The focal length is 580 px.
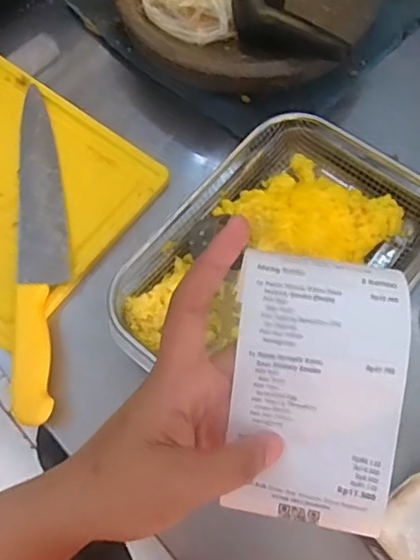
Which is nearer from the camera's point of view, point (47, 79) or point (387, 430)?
point (387, 430)

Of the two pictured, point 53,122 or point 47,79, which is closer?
point 53,122

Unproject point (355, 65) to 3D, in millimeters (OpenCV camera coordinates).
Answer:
(169, -249, 667)

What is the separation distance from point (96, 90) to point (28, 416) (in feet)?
1.726

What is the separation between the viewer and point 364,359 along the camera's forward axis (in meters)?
0.266

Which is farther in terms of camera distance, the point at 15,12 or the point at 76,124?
the point at 15,12

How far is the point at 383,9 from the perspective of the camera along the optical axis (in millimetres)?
668

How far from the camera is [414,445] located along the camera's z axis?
0.528 meters

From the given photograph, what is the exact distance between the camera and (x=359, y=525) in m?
0.282

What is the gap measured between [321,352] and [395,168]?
14.38 inches

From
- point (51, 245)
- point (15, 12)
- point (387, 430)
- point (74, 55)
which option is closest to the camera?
point (387, 430)

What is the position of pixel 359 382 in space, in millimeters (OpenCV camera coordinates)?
(69, 47, 267)

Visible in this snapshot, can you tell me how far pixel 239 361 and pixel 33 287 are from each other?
1.148 ft

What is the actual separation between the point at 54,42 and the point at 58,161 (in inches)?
11.45

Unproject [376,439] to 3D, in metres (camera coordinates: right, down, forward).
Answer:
(0.077, 0.073, 0.268)

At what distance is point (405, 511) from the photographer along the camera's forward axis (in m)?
0.460

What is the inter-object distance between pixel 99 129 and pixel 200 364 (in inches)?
18.14

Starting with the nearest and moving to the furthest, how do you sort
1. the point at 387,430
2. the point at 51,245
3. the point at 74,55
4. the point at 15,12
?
the point at 387,430, the point at 51,245, the point at 15,12, the point at 74,55

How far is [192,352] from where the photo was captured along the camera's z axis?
25.3 cm

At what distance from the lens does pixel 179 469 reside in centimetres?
25.0

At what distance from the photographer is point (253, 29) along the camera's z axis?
1.942ft

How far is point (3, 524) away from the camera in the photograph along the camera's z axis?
274mm

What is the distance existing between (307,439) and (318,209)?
0.310m
